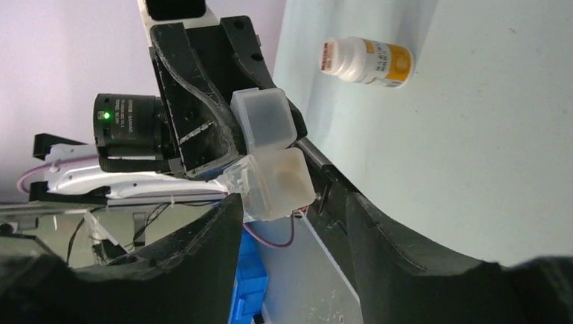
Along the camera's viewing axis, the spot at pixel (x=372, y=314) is 93 millimetres out.
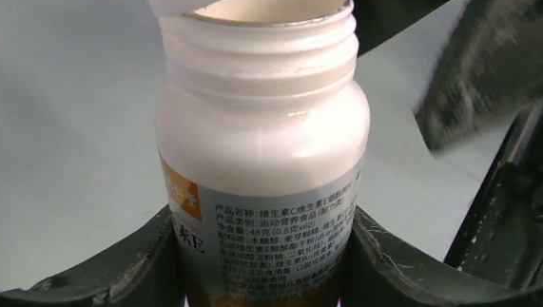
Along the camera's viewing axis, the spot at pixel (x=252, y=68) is 71 millimetres out.
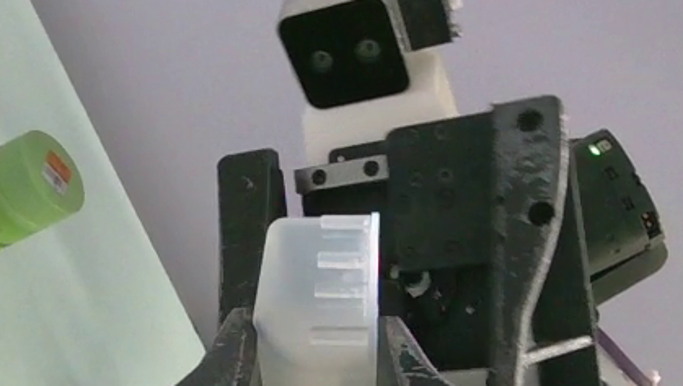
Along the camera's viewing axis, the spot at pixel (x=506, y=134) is 220 millimetres out.
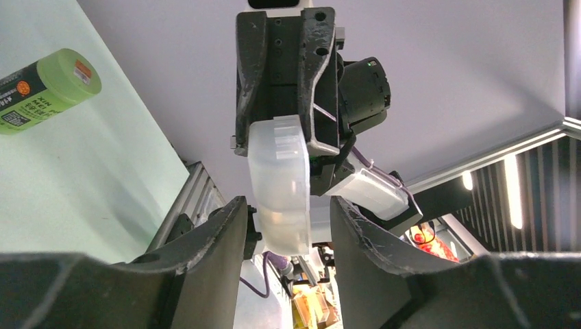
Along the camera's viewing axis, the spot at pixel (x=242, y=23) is 200 millimetres out.
